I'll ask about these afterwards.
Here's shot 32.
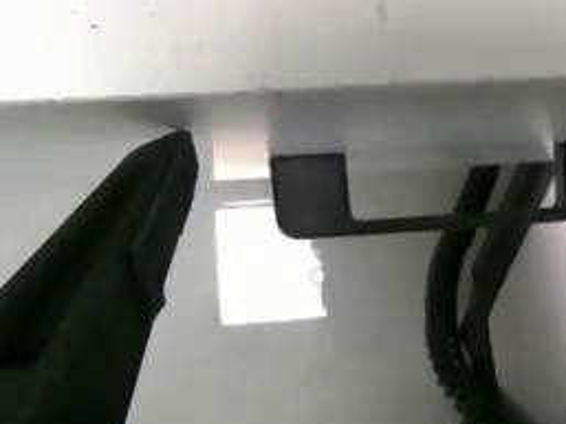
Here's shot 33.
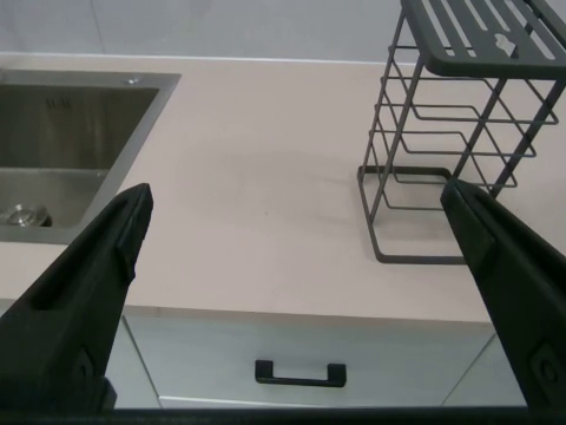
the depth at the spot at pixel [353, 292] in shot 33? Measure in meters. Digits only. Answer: 0.358
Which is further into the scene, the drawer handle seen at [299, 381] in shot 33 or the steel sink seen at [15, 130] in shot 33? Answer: steel sink
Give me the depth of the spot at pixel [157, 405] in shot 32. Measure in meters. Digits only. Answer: 0.603
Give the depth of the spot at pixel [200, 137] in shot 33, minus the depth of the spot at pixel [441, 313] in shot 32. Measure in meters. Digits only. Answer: 0.091
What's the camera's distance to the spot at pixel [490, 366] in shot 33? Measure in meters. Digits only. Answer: 0.419
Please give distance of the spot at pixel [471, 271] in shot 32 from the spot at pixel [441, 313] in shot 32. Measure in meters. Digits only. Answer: 0.034
